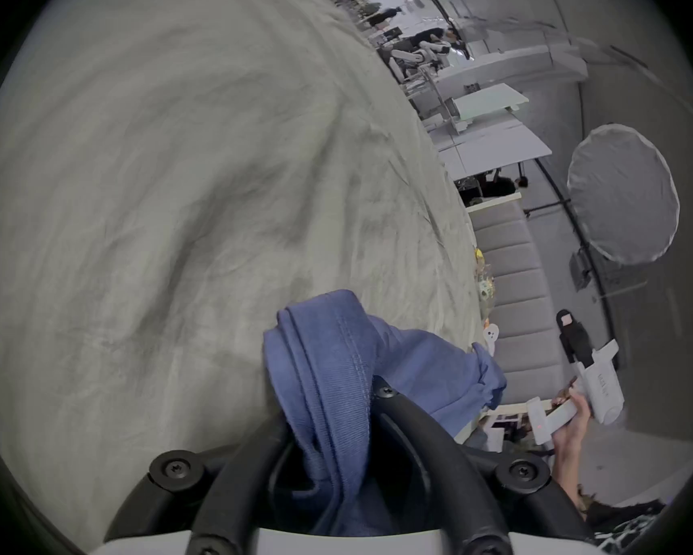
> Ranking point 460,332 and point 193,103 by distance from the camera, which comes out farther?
Farther: point 460,332
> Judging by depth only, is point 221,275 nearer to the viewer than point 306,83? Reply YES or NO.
YES
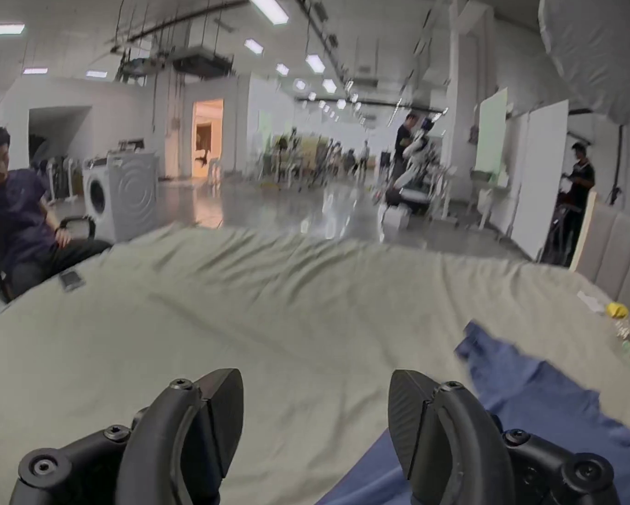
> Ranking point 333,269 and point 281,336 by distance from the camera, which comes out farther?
Farther: point 333,269
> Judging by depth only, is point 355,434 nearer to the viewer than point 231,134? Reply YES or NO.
YES
